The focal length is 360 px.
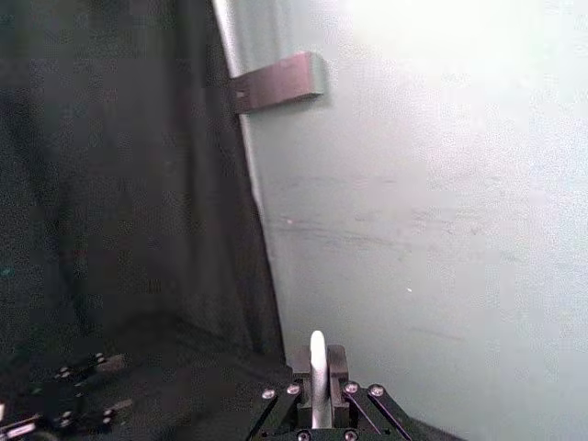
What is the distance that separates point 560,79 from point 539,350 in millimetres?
449

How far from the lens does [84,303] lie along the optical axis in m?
0.820

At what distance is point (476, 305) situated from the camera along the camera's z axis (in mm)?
683

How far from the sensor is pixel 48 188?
2.471 ft

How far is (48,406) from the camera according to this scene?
42.1 cm

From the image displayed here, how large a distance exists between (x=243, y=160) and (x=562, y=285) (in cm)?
72.5

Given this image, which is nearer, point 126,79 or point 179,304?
point 126,79

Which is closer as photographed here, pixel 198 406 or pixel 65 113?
pixel 198 406

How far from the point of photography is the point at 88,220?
0.803 metres

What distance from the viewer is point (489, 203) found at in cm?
61.4

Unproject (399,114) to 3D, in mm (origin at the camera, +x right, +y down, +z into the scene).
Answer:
(197, -199, 673)

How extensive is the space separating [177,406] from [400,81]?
68.2 centimetres

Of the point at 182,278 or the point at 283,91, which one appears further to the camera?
the point at 182,278

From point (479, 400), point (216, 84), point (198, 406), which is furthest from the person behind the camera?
point (216, 84)

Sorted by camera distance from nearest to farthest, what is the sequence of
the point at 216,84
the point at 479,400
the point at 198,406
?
the point at 198,406 → the point at 479,400 → the point at 216,84

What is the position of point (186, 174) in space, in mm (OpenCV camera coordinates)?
(-265, -115, 890)

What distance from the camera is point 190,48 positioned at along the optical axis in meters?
0.845

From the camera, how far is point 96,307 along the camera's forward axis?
83.8 centimetres

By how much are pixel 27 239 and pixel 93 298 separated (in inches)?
7.43

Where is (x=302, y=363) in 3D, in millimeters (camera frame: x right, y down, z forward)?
(4, 55, 140)

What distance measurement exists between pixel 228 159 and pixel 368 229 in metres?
0.399

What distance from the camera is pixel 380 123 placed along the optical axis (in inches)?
27.62

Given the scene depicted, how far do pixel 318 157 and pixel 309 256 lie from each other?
263 mm
